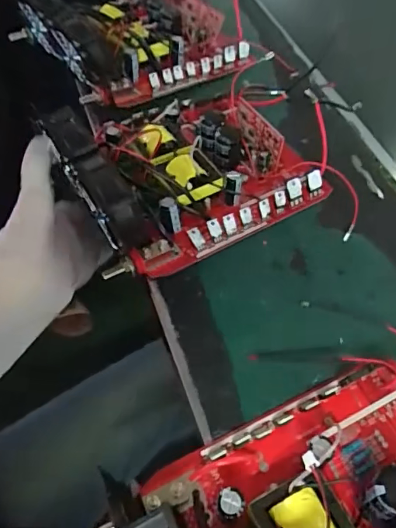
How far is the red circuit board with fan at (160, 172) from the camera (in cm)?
40.9
